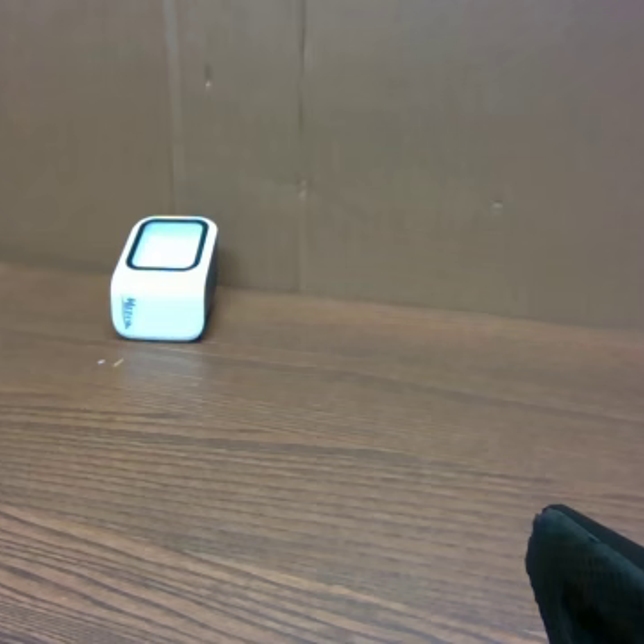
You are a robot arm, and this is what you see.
Edge to edge, how wide is the scanner at (165,278)?
Answer:
About 9.5 centimetres.
